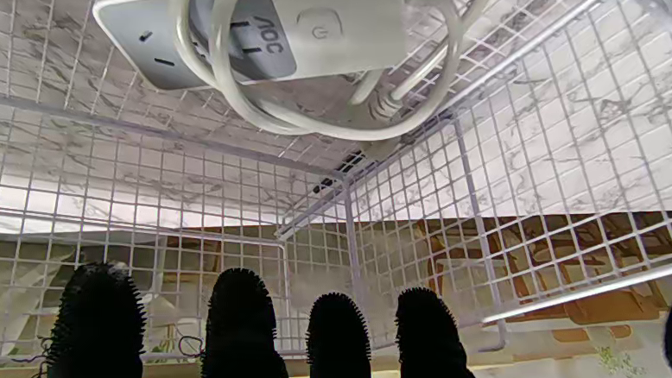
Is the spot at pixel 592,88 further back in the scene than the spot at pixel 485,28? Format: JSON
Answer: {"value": true}
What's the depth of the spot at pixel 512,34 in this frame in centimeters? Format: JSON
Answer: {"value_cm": 28.2}
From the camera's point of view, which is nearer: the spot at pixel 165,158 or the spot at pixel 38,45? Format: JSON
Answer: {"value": "spot at pixel 38,45"}
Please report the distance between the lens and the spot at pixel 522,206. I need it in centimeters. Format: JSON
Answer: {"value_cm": 54.0}
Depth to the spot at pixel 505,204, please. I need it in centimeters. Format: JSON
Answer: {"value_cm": 53.3}
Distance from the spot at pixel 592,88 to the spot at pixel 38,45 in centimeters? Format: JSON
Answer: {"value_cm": 35.6}
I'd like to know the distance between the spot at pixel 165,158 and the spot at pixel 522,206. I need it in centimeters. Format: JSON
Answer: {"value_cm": 38.8}
